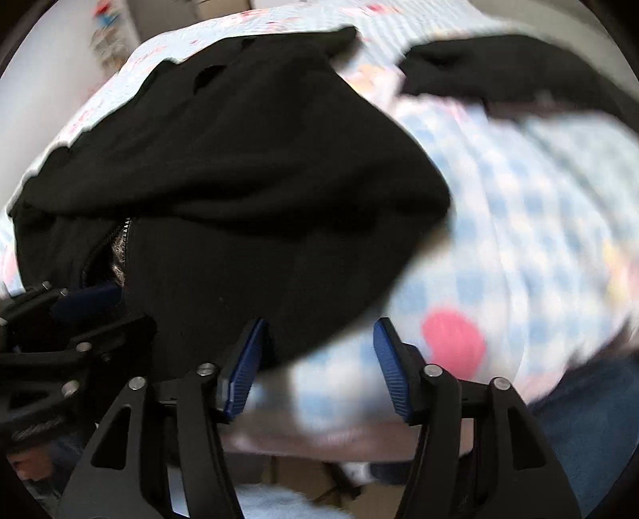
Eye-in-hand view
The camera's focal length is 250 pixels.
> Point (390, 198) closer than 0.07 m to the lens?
no
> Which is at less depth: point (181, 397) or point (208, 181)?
point (181, 397)
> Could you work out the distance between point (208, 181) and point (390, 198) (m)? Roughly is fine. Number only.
0.10
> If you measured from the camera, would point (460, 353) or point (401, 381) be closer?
point (401, 381)
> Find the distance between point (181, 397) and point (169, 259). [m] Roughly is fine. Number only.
0.10
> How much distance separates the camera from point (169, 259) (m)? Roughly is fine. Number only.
0.13
